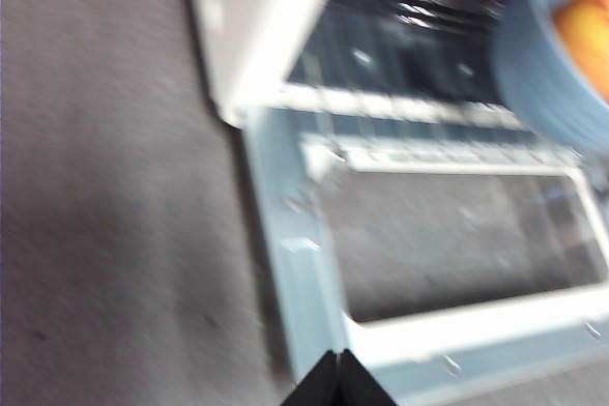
the bowl approach depth from fingertips = 20cm.
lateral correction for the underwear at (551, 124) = Can't see any underwear.
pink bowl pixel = Not in this picture.
